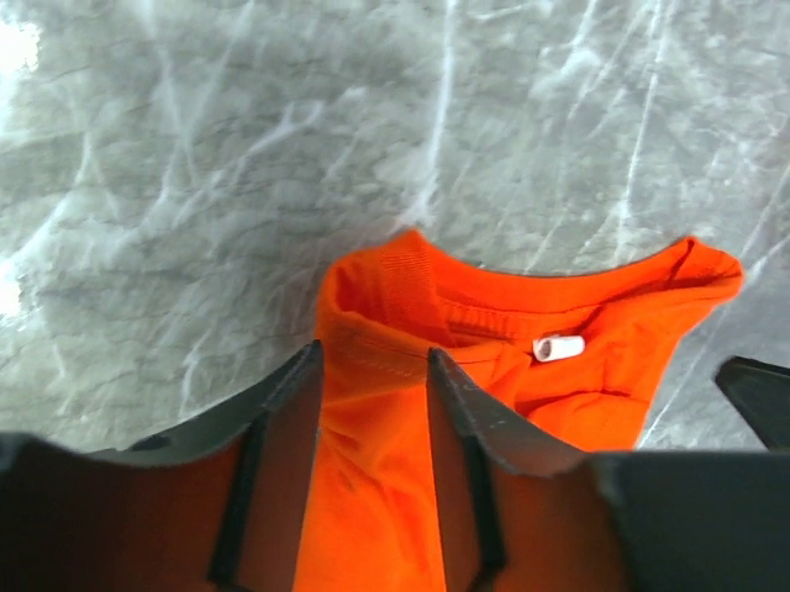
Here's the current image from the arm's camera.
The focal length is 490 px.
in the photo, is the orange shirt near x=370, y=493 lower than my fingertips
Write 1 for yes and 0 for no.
1
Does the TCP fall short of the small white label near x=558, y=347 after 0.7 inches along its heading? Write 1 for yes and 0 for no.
1
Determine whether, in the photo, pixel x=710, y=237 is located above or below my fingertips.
above
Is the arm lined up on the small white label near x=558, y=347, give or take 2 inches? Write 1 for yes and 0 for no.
0
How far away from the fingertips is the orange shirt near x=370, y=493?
73 millimeters
